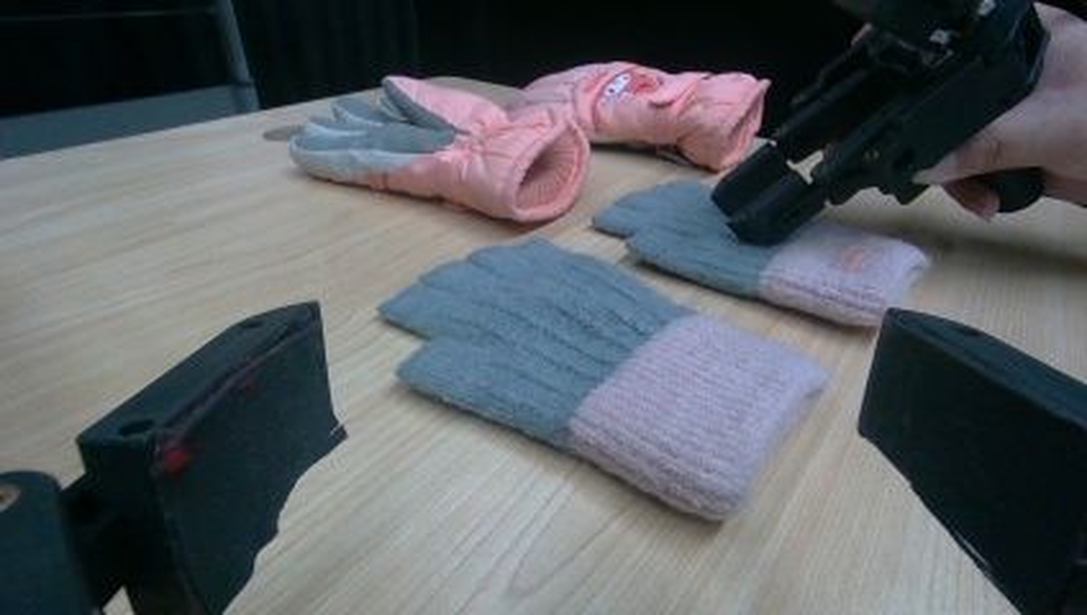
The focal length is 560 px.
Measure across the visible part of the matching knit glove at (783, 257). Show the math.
True span ≈ 14.8 cm
Endpoints: (612, 207), (904, 293)
Apparent span = √((904 − 612)² + (293 − 207)²) = 304 px
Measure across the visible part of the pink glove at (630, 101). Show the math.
True span ≈ 18.7 cm
Endpoints: (532, 82), (758, 127)
Apparent span = √((758 − 532)² + (127 − 82)²) = 230 px
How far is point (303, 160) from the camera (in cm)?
35.5
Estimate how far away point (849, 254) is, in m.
0.26
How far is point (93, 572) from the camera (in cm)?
5.7
